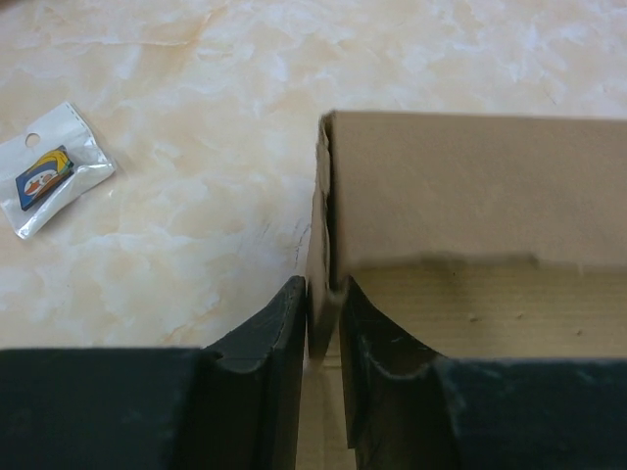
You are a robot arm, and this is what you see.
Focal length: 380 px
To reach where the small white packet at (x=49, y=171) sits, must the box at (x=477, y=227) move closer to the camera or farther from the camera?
Farther.
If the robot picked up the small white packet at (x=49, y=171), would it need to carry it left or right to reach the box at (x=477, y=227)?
Right.
